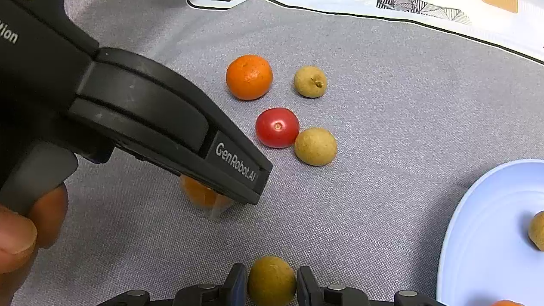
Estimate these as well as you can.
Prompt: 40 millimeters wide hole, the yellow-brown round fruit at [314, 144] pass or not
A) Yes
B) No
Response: A) Yes

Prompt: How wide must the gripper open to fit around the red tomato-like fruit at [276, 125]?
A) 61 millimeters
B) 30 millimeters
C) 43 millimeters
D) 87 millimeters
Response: B) 30 millimeters

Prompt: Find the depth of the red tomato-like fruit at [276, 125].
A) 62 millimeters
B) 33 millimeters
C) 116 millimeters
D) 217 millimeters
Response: D) 217 millimeters

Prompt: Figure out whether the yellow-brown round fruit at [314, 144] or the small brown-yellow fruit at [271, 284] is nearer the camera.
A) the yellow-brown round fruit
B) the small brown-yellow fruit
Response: B) the small brown-yellow fruit

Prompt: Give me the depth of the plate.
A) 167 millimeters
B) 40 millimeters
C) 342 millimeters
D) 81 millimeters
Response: A) 167 millimeters

